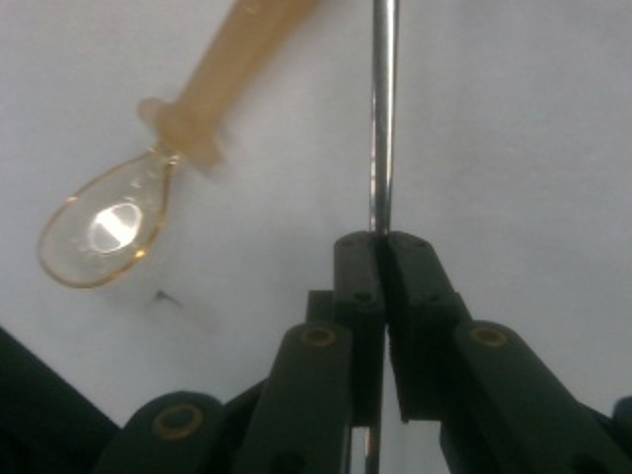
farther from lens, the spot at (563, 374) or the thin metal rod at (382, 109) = The spot at (563, 374).
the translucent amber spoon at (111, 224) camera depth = 14.1 cm.
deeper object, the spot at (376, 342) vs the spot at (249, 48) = The spot at (249, 48).
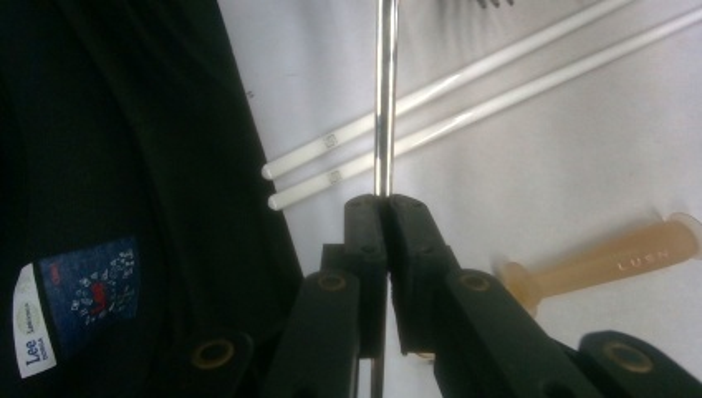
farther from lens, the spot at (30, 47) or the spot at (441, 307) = The spot at (30, 47).
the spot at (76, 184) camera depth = 18.2 cm.
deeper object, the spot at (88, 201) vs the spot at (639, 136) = The spot at (88, 201).
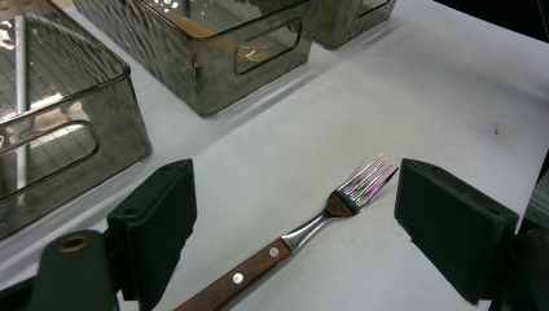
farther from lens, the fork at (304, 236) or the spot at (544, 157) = The spot at (544, 157).
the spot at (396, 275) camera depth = 18.5 cm.
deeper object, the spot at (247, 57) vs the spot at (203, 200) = The spot at (247, 57).
